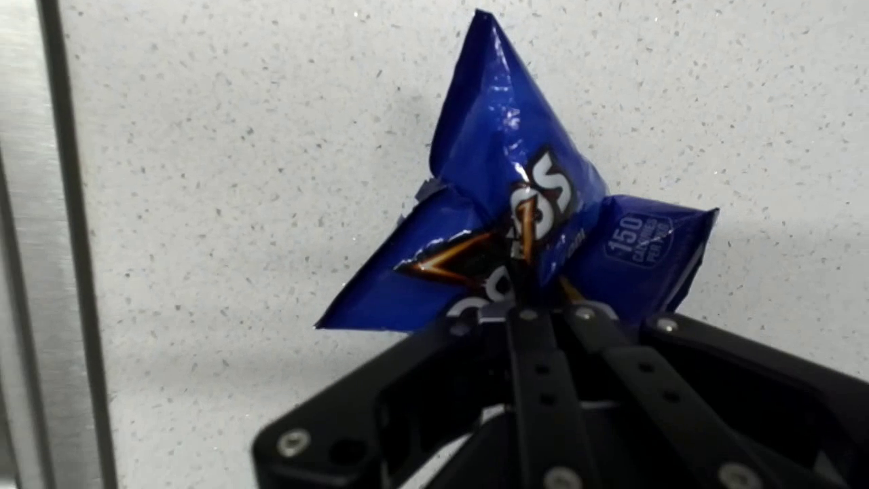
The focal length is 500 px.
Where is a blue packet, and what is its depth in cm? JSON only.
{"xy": [632, 267], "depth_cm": 15.2}
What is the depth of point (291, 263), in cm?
24.7
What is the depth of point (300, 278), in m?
0.250
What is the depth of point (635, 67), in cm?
24.0
